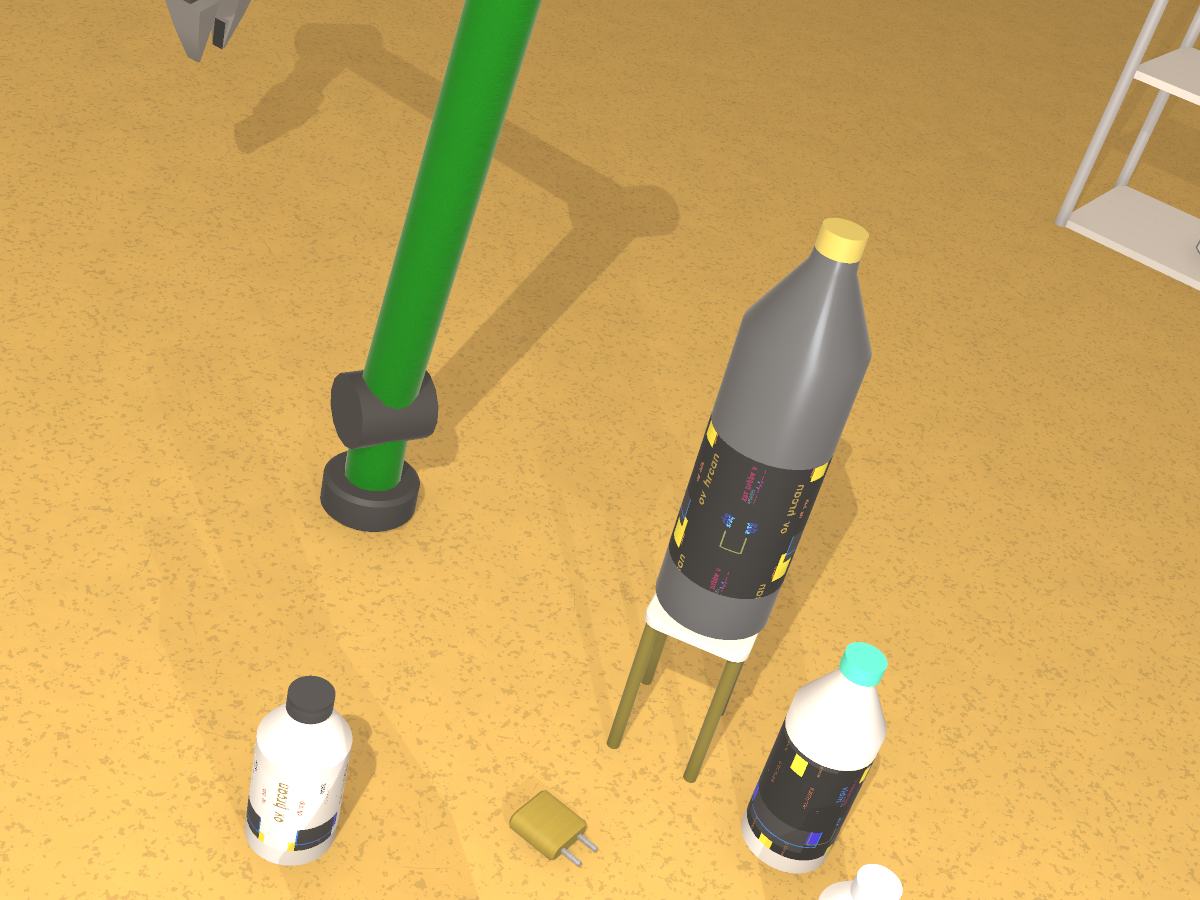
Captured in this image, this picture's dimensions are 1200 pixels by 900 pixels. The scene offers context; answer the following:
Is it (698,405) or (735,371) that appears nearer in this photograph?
(735,371)

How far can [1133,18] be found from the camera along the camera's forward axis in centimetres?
362.9

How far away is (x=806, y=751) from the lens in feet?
3.173

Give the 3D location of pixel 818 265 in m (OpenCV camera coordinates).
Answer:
(0.137, -0.116, 0.873)

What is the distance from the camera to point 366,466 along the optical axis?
3.977 ft

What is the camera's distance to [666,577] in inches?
39.89

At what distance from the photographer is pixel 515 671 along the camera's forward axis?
113.3 centimetres

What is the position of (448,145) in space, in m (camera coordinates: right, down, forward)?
(-0.109, -0.219, 1.003)

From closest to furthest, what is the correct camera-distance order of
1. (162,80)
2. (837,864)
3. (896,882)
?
(896,882) < (837,864) < (162,80)

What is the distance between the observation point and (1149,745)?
1.239 meters

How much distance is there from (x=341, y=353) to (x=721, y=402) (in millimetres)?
640

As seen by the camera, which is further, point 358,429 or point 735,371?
point 358,429

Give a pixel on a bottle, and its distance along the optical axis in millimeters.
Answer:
(769, 442), 911 millimeters

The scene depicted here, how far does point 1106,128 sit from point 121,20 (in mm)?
1506

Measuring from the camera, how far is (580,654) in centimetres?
116.7

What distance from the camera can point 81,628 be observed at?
1064mm

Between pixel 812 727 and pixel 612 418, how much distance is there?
580 mm

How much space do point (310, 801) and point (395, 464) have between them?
15.20 inches
